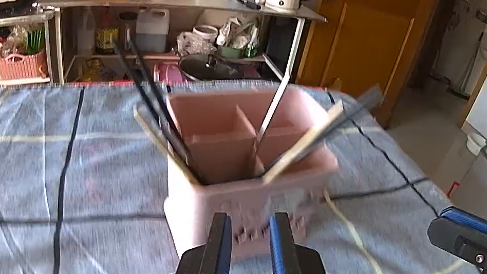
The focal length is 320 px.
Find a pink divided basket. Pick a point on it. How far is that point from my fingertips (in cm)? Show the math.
Where the fingertips would meet: at (253, 222), depth: about 13.1 cm
Pink divided basket: at (219, 125), depth: about 31.3 cm
Ahead = object depth - fingertip depth = 31.3 - 13.1 = 18.2 cm
Right of the fingertips: about -3.4 cm
Down from the fingertips: about -5.0 cm
Total distance = sqrt(ahead^2 + right^2 + down^2) = sqrt(18.2^2 + (-3.4)^2 + (-5.0)^2) = 19.2 cm
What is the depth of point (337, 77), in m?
1.680
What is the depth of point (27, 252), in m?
0.246
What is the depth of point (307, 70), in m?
1.590
